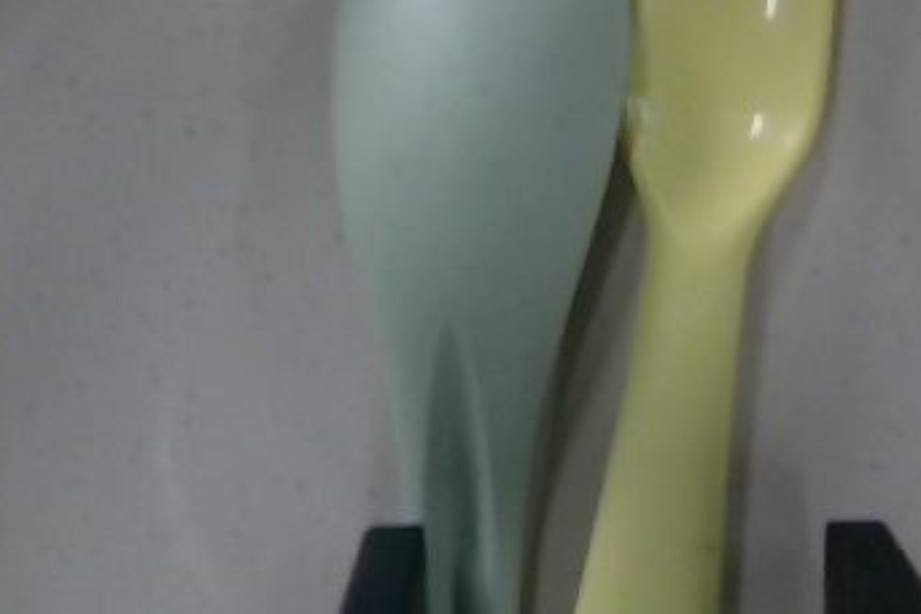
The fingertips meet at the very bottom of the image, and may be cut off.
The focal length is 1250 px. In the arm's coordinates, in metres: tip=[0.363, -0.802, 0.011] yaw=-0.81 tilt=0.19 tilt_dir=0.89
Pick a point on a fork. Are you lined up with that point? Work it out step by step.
Fork: at (731, 6)
Going straight down, the gripper lands at: (623, 594)
Error right in the picture ≈ 0.016 m
Error up in the picture ≈ 0.075 m
Picture right, in the arm's axes = (cos(yaw), sin(yaw)) = (cos(-0.81), sin(-0.81)) = (0.689, -0.724)
Picture up, in the arm's axes = (-sin(yaw), cos(yaw)) = (0.724, 0.689)
Move = error right * picture right + error up * picture up = 0.016 * (0.689, -0.724) + 0.075 * (0.724, 0.689) = (0.065, 0.040) m
Target = tip + move = (0.363, -0.802) + (0.065, 0.040) = (0.428, -0.762) m
Distance to move = sqrt(0.065^2 + 0.040^2) = 0.076 m
Lined up (within 0.02 m)? 0.076 >= 0.02, so no
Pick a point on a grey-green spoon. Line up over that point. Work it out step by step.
Grey-green spoon: at (480, 33)
Going straight down, the gripper lands at: (623, 594)
Error right in the picture ≈ -0.017 m
Error up in the picture ≈ 0.071 m
Picture right, in the arm's axes = (cos(yaw), sin(yaw)) = (cos(-0.81), sin(-0.81)) = (0.689, -0.724)
Picture up, in the arm's axes = (-sin(yaw), cos(yaw)) = (0.724, 0.689)
Move = error right * picture right + error up * picture up = -0.017 * (0.689, -0.724) + 0.071 * (0.724, 0.689) = (0.040, 0.061) m
Target = tip + move = (0.363, -0.802) + (0.040, 0.061) = (0.403, -0.741) m
Distance to move = sqrt(0.040^2 + 0.061^2) = 0.073 m
Lined up already (within 0.02 m)? 0.073 >= 0.02, so no
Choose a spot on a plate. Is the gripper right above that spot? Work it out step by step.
Plate: at (30, 451)
Going straight down, the gripper lands at: (623, 594)
Error right in the picture ≈ -0.078 m
Error up in the picture ≈ 0.019 m
Picture right, in the arm's axes = (cos(yaw), sin(yaw)) = (cos(-0.81), sin(-0.81)) = (0.689, -0.724)
Picture up, in the arm's axes = (-sin(yaw), cos(yaw)) = (0.724, 0.689)
Move = error right * picture right + error up * picture up = -0.078 * (0.689, -0.724) + 0.019 * (0.724, 0.689) = (-0.040, 0.070) m
Target = tip + move = (0.363, -0.802) + (-0.040, 0.070) = (0.323, -0.732) m
Distance to move = sqrt((-0.040)^2 + 0.070^2) = 0.081 m
Lined up (within 0.02 m)? 0.081 >= 0.02, so no
